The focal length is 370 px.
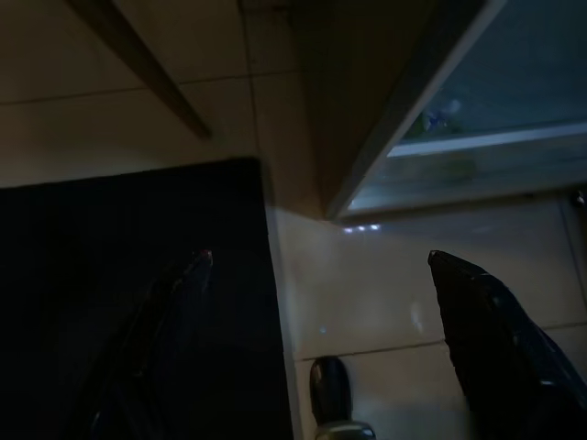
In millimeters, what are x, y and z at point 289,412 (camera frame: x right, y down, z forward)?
(-8, 318, 604)

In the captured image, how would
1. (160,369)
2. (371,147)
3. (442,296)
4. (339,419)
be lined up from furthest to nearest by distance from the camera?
(339,419) > (371,147) > (442,296) > (160,369)

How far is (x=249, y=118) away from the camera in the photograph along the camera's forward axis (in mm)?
684

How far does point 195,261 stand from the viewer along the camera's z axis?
11.0 cm

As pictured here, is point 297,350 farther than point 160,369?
Yes

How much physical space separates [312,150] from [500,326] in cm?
60.8

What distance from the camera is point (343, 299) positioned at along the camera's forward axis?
629mm

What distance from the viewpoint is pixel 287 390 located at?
0.609 metres

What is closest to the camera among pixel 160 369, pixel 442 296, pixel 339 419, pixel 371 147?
pixel 160 369

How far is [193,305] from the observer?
9.7 cm

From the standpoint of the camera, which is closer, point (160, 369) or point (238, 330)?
point (160, 369)

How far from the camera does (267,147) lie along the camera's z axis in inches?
26.47

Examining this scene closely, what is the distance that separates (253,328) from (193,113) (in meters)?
0.377

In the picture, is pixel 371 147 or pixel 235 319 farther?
pixel 235 319

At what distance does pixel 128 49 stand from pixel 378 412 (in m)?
0.642

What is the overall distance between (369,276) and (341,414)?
22.3 cm

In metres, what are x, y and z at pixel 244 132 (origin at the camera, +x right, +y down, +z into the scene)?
(-0.092, -0.162, 0.679)

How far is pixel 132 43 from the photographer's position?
0.426m

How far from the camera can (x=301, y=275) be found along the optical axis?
2.081 feet

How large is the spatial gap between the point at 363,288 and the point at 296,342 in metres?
0.146

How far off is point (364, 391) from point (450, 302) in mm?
579

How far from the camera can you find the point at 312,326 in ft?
2.045

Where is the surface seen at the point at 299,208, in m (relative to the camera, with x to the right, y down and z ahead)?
(0.009, -0.021, 0.651)
